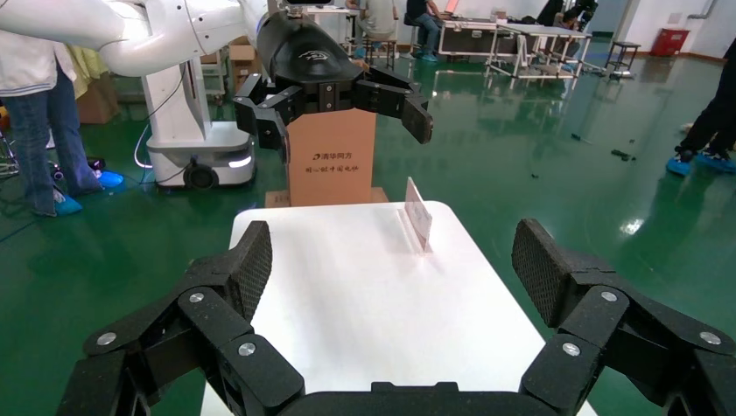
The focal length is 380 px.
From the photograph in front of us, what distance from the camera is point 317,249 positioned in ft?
2.80

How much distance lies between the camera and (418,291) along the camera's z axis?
0.76 m

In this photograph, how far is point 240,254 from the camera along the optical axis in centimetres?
12.1

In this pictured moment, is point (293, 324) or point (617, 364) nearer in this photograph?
point (617, 364)

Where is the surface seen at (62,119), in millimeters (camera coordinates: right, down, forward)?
(-1603, -466, 1998)

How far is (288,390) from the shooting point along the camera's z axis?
2.80 inches

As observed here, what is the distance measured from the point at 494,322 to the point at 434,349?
136 millimetres

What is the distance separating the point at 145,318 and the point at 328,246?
773 mm

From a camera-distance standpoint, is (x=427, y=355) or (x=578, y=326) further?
(x=427, y=355)

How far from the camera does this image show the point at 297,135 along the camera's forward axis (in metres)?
1.46

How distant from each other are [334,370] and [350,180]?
1.13 metres

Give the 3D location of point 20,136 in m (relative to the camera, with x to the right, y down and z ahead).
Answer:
(-1.620, -0.333, 1.777)

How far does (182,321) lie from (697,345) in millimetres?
123

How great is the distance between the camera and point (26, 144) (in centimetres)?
179.9

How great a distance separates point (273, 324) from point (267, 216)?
34.5 centimetres

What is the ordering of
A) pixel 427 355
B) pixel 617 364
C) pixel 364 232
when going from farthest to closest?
pixel 364 232 > pixel 427 355 > pixel 617 364

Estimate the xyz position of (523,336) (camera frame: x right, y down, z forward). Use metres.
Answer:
(0.279, 0.229, 0.675)

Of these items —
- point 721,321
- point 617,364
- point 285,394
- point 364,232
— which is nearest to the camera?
point 285,394

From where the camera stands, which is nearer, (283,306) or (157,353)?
(157,353)

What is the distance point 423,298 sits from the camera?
0.75 metres

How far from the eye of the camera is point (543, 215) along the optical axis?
224.1cm

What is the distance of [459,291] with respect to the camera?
0.77 meters

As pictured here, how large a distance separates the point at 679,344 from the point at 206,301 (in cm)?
11.4
